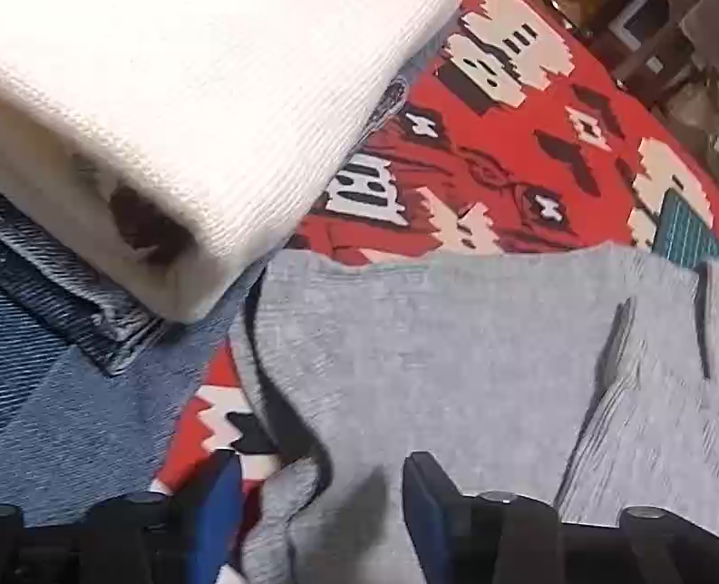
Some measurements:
Please report the distance between the lens and point (710, 250). [inches] 14.2 inches.
What's the distance to point (341, 365) from the camera position? [inches] 7.6 inches.
Point (224, 191) vs point (712, 229): is the first one nearer the camera? Yes.
Quick one: depth of point (670, 456)? [inches] 9.6 inches.
From the camera's point of view, is point (578, 110) more than 20 inches away? No.
How far does point (154, 350) lie from the point of view of this shot? [inches] 6.0 inches.
